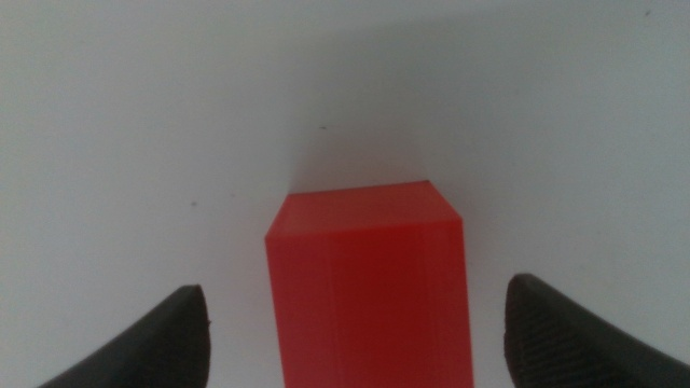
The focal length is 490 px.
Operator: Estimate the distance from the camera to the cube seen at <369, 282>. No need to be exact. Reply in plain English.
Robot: I'd say 13 cm.
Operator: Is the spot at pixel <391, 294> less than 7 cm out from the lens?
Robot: no
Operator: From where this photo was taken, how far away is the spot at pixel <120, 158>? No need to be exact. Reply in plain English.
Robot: Roughly 18 cm.
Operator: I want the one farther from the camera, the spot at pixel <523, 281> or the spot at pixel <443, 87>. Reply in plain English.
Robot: Looks like the spot at pixel <443, 87>.
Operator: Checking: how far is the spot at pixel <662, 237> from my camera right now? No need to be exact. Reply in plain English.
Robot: 17 cm, roughly.
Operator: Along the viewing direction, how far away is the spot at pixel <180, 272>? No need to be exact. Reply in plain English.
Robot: 18 cm.
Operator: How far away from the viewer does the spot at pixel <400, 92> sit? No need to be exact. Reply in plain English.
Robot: About 16 cm.
